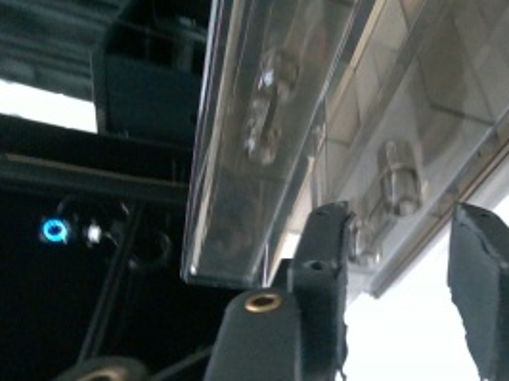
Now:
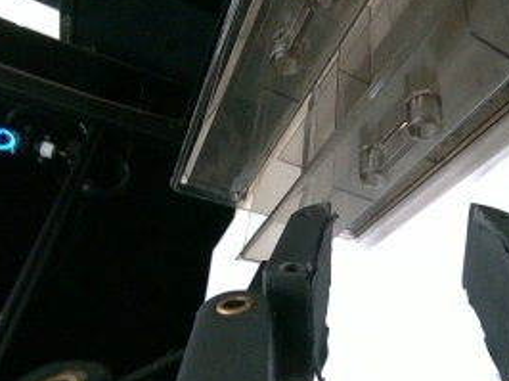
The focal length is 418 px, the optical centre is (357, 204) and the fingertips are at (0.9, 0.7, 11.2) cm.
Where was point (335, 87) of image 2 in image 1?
[325, 156]
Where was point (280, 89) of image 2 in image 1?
[265, 174]
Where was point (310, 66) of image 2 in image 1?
[292, 144]
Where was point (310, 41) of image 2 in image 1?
[284, 123]
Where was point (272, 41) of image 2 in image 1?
[246, 130]
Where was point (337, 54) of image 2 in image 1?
[322, 124]
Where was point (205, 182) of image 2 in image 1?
[215, 268]
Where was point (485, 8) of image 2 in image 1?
[446, 72]
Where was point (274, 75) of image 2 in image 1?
[256, 162]
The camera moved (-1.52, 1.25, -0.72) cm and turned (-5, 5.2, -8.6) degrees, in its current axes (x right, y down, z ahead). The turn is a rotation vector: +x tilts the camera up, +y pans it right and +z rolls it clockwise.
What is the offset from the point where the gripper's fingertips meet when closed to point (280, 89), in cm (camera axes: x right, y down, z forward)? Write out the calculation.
Match in image 1: (265, 174)
Lens distortion: small
With the camera's turn undone = (265, 174) rotated by (5, -5.2, 8.6) degrees = (232, 119)
Disparity in x = 232 - 280 = -48 px
Pixels from centre = 232 - 357 = -125 px
Depth = (focal length × move right - pixels from centre × move ahead) / disparity = (418 × (-1.52) - (-125) × (-0.72)) / (-48) = (-635.36 - 90) / (-48) = -725.36 / (-48) = 15.1 cm
Right of the camera = (x - centre x) × depth / focal length = (280 - 357) × 15.1 / 418 = -2.8 cm
Down from the camera = (y - centre y) × depth / focal length = (89 - 204) × 15.1 / 418 = -4.2 cm
Offset = (right, down, depth) - fingertips = (-2.8, -4.2, 15.1) - (0.9, 0.7, 11.2) = (-3.7, -4.9, 3.9) cm
Would the fingertips close on that exact spot? no
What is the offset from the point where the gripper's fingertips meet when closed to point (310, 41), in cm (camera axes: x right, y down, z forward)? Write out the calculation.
Match in image 1: (284, 123)
Lens distortion: small
With the camera's turn undone = (284, 123) rotated by (5, -5.2, 8.6) degrees = (259, 69)
Disparity in x = 259 - 310 = -51 px
Pixels from centre = 259 - 357 = -98 px
Depth = (focal length × move right - pixels from centre × move ahead) / disparity = (418 × (-1.52) - (-98) × (-0.72)) / (-51) = (-635.36 - 70.56) / (-51) = -705.92 / (-51) = 13.8 cm
Right of the camera = (x - centre x) × depth / focal length = (310 - 357) × 13.8 / 418 = -1.6 cm
Down from the camera = (y - centre y) × depth / focal length = (41 - 204) × 13.8 / 418 = -5.4 cm
Offset = (right, down, depth) - fingertips = (-1.6, -5.4, 13.8) - (0.9, 0.7, 11.2) = (-2.5, -6.1, 2.6) cm
Would the fingertips close on that exact spot? no
